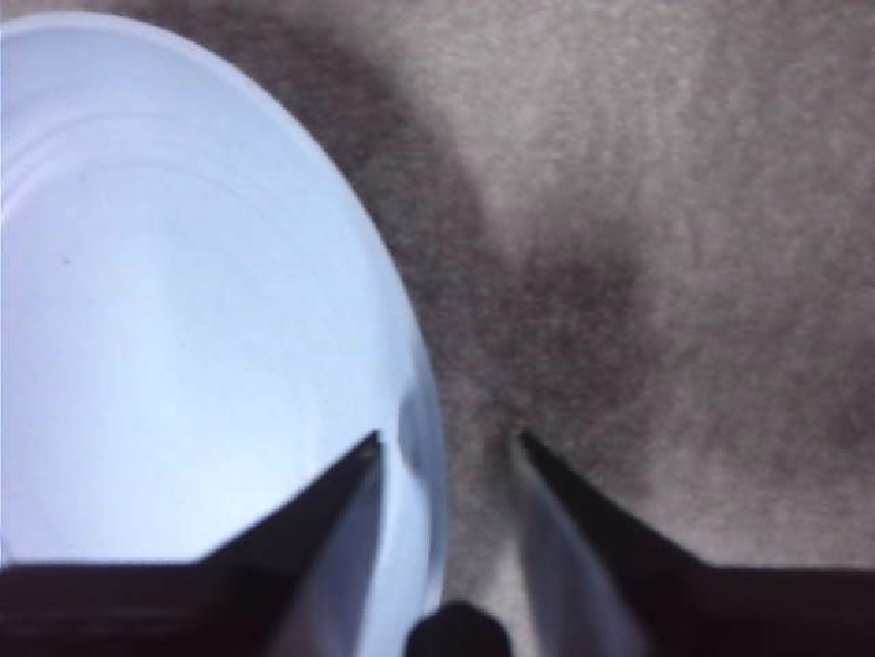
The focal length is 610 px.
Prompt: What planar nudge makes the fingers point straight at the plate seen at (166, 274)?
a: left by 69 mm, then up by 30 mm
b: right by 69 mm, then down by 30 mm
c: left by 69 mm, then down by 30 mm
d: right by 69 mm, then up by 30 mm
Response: a

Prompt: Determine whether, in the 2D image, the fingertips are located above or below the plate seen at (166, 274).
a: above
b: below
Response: b

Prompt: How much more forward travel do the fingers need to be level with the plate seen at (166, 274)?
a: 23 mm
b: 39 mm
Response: b

